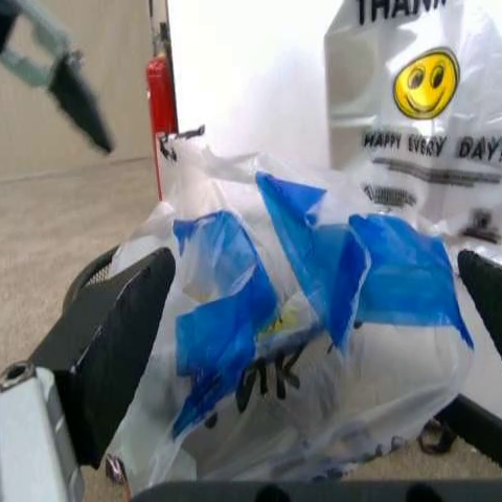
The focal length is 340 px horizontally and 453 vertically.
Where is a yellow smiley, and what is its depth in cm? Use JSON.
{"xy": [425, 86], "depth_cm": 42.2}
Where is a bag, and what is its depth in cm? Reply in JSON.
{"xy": [453, 93], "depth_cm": 37.9}
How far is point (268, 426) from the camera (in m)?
0.211
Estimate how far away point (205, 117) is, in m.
0.900
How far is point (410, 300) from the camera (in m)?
0.203
